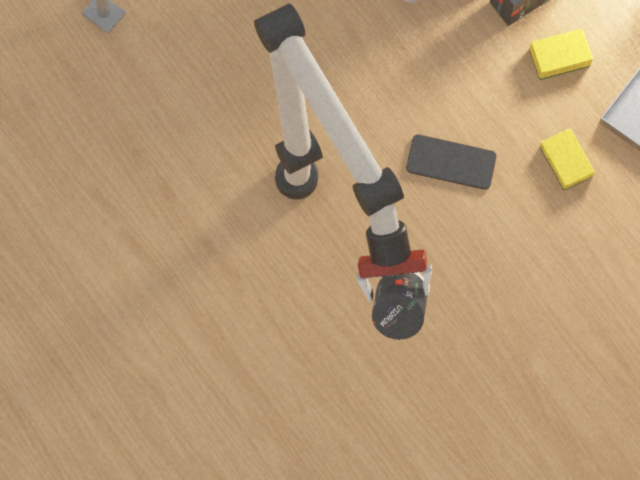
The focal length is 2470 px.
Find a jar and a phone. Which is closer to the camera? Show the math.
Jar: at (399, 306), depth ≈ 416.8 cm
Phone: at (451, 161), depth ≈ 459.4 cm
Depths: 416.8 < 459.4
Answer: jar
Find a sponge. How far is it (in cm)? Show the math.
Pixel: (560, 54)
Edge pixels: (533, 61), (588, 46)
Size in pixels = √((588 − 533)² + (61 − 46)²) = 57 px
Physical size ≈ 10.9 cm
Distance from the camera = focal length × physical size / size in pixels = 2470 × 10.9 / 57 = 472.3 cm
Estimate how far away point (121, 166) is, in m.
4.575
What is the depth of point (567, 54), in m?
4.639
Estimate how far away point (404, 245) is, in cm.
415.3
